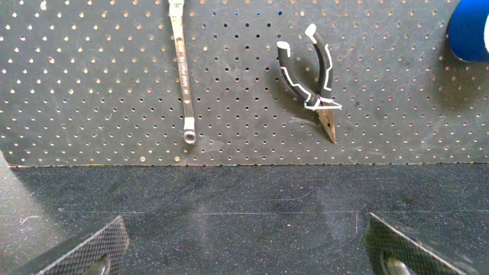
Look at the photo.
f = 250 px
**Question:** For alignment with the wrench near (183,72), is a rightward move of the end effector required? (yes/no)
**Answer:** no

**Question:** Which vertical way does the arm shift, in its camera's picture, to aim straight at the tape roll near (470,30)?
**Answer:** up

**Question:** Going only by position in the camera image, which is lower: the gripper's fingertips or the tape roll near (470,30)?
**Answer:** the gripper's fingertips

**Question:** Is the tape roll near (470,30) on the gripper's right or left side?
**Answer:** right

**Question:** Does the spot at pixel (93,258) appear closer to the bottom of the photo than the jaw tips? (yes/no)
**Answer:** yes

